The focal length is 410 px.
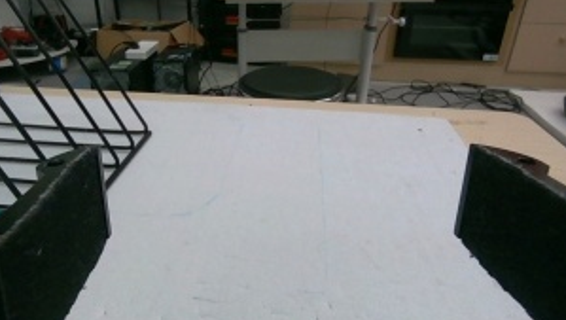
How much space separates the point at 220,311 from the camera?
0.198m

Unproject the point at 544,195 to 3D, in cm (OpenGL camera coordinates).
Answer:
(4.6, -0.6, -7.9)

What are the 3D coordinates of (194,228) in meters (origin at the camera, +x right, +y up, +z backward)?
(-0.055, -0.042, -0.251)

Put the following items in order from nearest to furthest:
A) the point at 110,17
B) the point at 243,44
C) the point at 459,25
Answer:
1. the point at 243,44
2. the point at 459,25
3. the point at 110,17

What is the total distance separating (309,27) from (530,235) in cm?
251.2

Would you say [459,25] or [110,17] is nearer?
[459,25]

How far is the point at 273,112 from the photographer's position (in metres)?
0.420

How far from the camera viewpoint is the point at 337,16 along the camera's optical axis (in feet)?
7.914

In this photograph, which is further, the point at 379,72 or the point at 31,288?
the point at 379,72

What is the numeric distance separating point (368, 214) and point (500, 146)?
0.721 feet

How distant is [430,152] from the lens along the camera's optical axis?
1.177 ft

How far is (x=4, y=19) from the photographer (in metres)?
2.531

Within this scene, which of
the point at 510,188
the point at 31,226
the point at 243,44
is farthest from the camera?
the point at 243,44

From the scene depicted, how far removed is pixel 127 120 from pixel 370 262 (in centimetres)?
27.1

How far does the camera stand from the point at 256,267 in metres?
0.226

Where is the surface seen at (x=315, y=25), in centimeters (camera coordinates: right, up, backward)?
(18.5, 79.8, -245.3)

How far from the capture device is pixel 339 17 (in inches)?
95.14

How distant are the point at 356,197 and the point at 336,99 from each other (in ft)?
3.000

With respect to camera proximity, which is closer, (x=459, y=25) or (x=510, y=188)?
(x=510, y=188)

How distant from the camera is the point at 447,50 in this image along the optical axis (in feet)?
8.391

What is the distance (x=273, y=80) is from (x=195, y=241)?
3.449 ft

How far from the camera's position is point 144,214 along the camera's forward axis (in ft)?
0.851

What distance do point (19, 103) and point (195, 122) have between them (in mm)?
208
